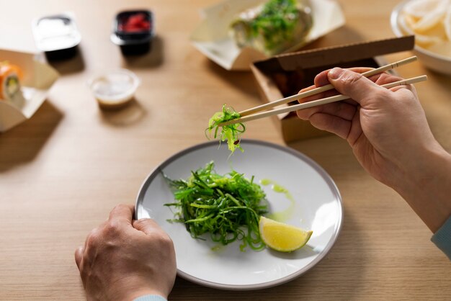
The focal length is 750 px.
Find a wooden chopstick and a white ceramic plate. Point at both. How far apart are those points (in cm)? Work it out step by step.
Wooden chopstick: at (316, 102), depth ~ 72.4 cm
White ceramic plate: at (229, 258), depth ~ 73.8 cm
Difference across the image ~ 17.3 cm
Depth difference = 73.8 - 72.4 = 1.4 cm
Distance = sqrt(difference across the image**2 + depth difference**2) = sqrt(17.3**2 + 1.4**2) = 17.4 cm
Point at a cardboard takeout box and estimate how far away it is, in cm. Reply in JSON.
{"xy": [305, 70], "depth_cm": 94.3}
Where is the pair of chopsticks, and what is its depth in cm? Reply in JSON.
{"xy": [316, 91], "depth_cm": 73.8}
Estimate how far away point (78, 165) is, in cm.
88.5
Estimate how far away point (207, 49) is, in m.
1.06
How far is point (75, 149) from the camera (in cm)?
90.9
